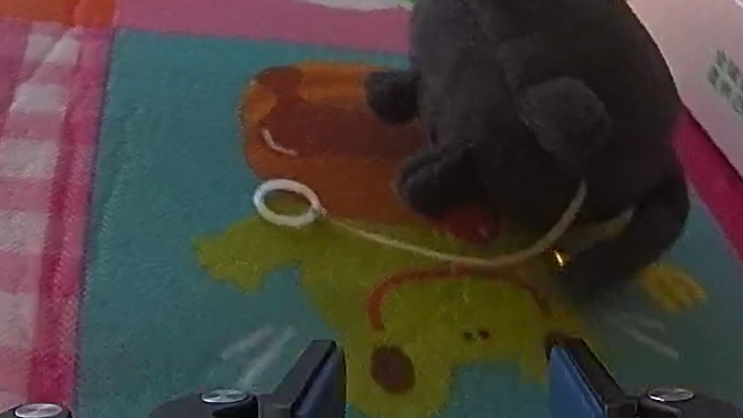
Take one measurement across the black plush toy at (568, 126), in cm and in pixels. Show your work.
Physical size ≈ 9.1 cm
Endpoints: (410, 31), (688, 199)
Size in pixels = √((688 - 410)² + (199 - 31)²) = 325 px
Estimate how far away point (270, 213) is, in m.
0.22
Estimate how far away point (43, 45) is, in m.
0.25
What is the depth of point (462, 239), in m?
0.23
